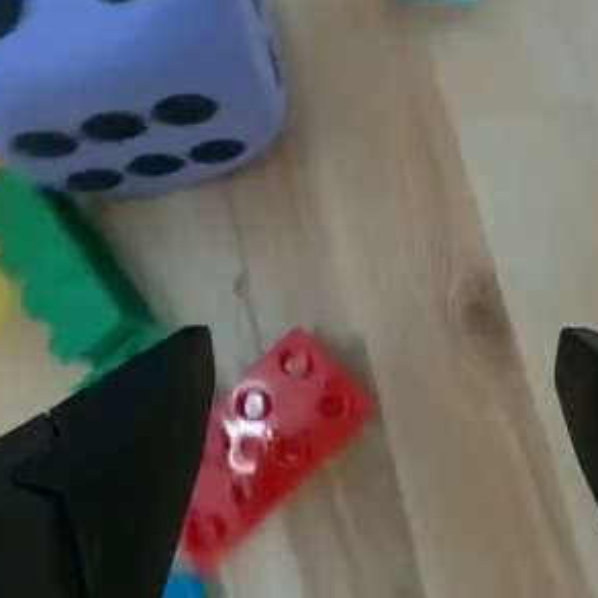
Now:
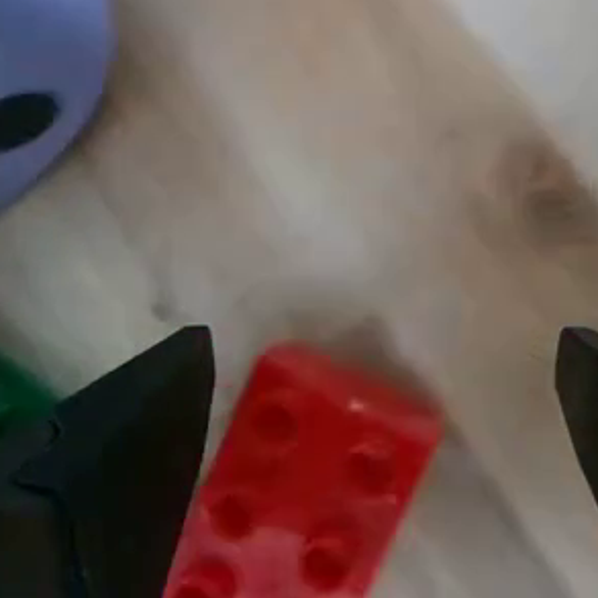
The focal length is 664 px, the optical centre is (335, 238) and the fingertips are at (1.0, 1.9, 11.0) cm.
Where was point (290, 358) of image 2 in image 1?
[310, 338]
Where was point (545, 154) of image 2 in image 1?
[489, 284]
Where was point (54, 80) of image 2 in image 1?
[249, 141]
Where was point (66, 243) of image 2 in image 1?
[195, 227]
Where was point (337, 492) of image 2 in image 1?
[308, 415]
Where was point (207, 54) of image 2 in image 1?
[326, 160]
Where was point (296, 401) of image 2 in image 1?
[304, 359]
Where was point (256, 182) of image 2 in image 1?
[327, 242]
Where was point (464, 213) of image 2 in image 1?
[434, 300]
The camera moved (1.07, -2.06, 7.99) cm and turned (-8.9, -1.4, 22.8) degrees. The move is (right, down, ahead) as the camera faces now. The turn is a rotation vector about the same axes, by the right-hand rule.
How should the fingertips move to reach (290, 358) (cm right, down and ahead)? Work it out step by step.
Same point in image 1: (310, 338)
Lens distortion: small
Without the rotation = (310, 338) rotated by (8.9, 1.4, -22.8) degrees = (346, 235)
Shift in y = 235 − 358 = -123 px
Pixels from centre = 235 − 238 = -3 px
Depth = (focal length × move down − pixels from centre × move ahead) / shift = (664 × (-2.06) − (-3) × 7.99) / (-123) = (-1367.84 − (-23.97)) / (-123) = -1343.87 / (-123) = 10.9 cm
Right of the camera = (x − centre x) × depth / focal length = (290 − 335) × 10.9 / 664 = -0.7 cm
Down from the camera = (y − centre y) × depth / focal length = (358 − 238) × 10.9 / 664 = 2.0 cm
Offset = (right, down, depth) − fingertips = (-0.7, 2.0, 10.9) − (1.0, 1.9, 11.0) = (-1.7, 0.1, -0.1) cm
Between the fingers? yes
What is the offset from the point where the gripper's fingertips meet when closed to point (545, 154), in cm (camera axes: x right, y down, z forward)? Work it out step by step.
Same point in image 1: (489, 284)
Lens distortion: small
Without the rotation = (489, 284) rotated by (8.9, 1.4, -22.8) degrees = (493, 116)
Shift in x = 493 − 545 = -52 px
Pixels from centre = 493 − 335 = 158 px
Depth = (focal length × move right − pixels from centre × move ahead) / shift = (664 × 1.07 − 158 × 7.99) / (-52) = (710.48 − 1262.42) / (-52) = -551.94 / (-52) = 10.6 cm
Right of the camera = (x − centre x) × depth / focal length = (545 − 335) × 10.6 / 664 = 3.4 cm
Down from the camera = (y − centre y) × depth / focal length = (154 − 238) × 10.6 / 664 = -1.3 cm
Offset = (right, down, depth) − fingertips = (3.4, -1.3, 10.6) − (1.0, 1.9, 11.0) = (2.4, -3.2, -0.4) cm
Between the fingers? no
